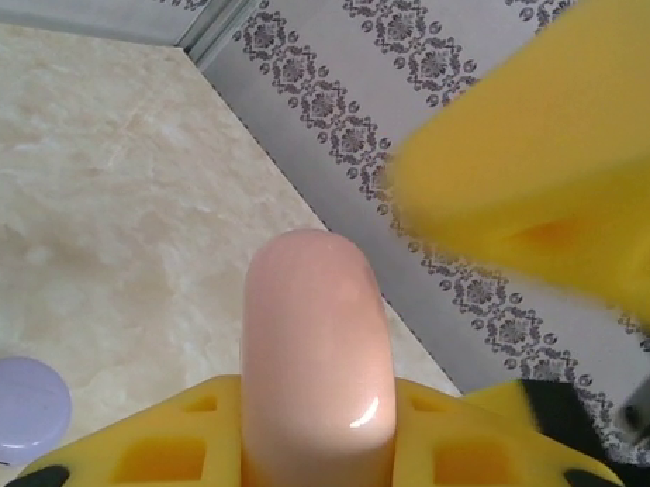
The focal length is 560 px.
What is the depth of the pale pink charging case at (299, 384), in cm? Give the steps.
Physical size: about 2.0 cm
Edge pixels: (241, 384), (396, 384)
Apparent size = 396 - 241 = 155 px
Distance = focal length * physical size / apparent size = 560 * 2.0 / 155 = 7.2 cm
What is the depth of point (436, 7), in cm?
62.6
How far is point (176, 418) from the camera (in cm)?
7.3
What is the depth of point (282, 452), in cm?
6.3
